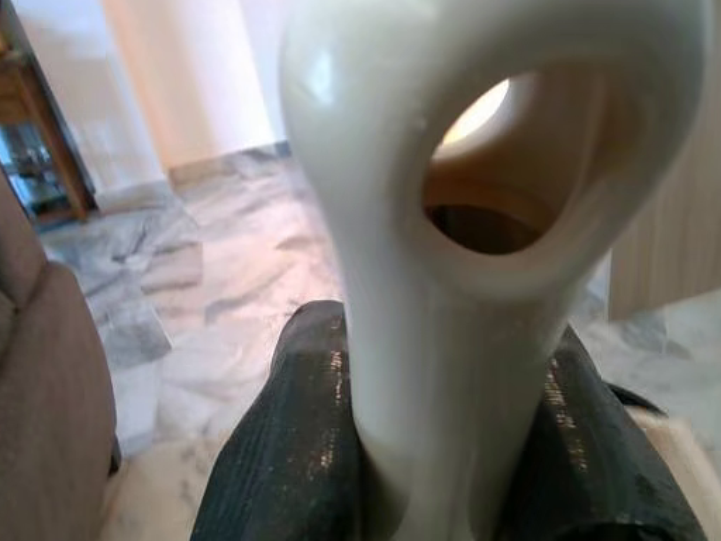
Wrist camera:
What distance separates the surface at (x=407, y=465) from the camera? Answer in a sentence. Answer: The surface at (x=407, y=465) is at a depth of 6.2 cm.
how far apart the surface at (x=14, y=202) and the surface at (x=423, y=9)
Answer in a sentence. Answer: The distance from the surface at (x=14, y=202) to the surface at (x=423, y=9) is 112.2 cm.
how far away is the surface at (x=0, y=279) from the camera in this shot
Answer in a sentence. Answer: The distance from the camera to the surface at (x=0, y=279) is 90.5 cm.
Give an estimate of the distance between the surface at (x=540, y=396) and the surface at (x=407, y=465). Answer in a sentence. Answer: The Euclidean distance from the surface at (x=540, y=396) to the surface at (x=407, y=465) measures 1.6 cm.
Need the farther of the surface at (x=57, y=306) and the surface at (x=540, y=396) from the camera. Answer in a sentence. Answer: Of the surface at (x=57, y=306) and the surface at (x=540, y=396), the camera is farther from the surface at (x=57, y=306).
In terms of depth, which comes first from the camera: the surface at (x=423, y=9) or the surface at (x=14, y=202)? Answer in a sentence. Answer: Looking at the surface at (x=423, y=9) and the surface at (x=14, y=202), what sits nearer the lens is the surface at (x=423, y=9).
Can you tell how far the surface at (x=26, y=317) is from the camera? Answer in a sentence. Answer: From the lens, the surface at (x=26, y=317) is about 91.2 cm away.
Can you measure the surface at (x=0, y=279) to the surface at (x=57, y=306)? Answer in a sentence. Answer: The distance separating the surface at (x=0, y=279) and the surface at (x=57, y=306) is roughly 10.4 cm.
